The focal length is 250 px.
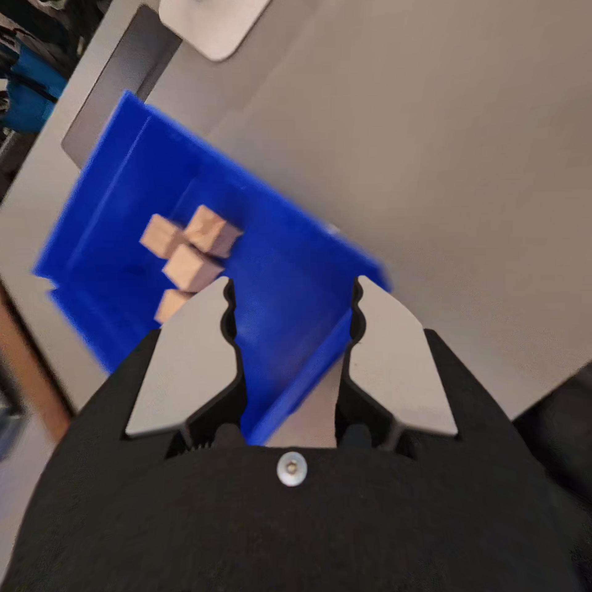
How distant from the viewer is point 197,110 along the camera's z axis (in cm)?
33.0

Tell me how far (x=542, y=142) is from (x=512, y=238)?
83 millimetres

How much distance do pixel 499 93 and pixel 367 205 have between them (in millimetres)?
143

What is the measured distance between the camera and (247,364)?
289 mm

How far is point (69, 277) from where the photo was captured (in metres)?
0.28

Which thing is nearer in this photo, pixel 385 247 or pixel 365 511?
pixel 365 511

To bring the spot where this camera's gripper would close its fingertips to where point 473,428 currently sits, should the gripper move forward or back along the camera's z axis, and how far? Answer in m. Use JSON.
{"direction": "back", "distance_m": 0.083}

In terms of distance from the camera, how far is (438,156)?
0.769 feet

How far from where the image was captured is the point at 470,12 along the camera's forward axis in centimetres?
23.1

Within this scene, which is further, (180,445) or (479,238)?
(479,238)

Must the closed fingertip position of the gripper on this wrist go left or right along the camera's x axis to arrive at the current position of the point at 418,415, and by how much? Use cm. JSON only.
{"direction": "right", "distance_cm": 3.2}

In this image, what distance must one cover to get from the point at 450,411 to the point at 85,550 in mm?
77

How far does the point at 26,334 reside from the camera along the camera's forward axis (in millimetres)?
455

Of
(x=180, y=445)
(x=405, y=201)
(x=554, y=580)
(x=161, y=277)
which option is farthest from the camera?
(x=161, y=277)

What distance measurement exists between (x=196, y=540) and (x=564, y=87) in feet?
1.18

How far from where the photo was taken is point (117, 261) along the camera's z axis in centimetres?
31.9

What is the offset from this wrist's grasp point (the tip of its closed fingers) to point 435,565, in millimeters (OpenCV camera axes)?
(23, 51, -105)

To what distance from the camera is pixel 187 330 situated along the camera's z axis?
8.9 centimetres

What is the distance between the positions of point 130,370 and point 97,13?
235.9 centimetres

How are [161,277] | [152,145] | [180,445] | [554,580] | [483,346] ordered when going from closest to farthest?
[554,580] < [180,445] < [483,346] < [152,145] < [161,277]

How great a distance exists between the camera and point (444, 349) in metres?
0.08

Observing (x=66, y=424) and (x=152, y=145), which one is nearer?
(x=152, y=145)

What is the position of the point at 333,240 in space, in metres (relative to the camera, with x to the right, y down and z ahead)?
(0.025, -0.037, 0.165)

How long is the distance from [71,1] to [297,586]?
256.4cm

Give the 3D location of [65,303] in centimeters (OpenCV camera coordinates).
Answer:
(-23.4, 0.8, 25.2)

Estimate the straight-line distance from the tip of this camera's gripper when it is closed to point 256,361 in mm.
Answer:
172

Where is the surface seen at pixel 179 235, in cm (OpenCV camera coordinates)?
(-13.6, -7.1, 28.9)
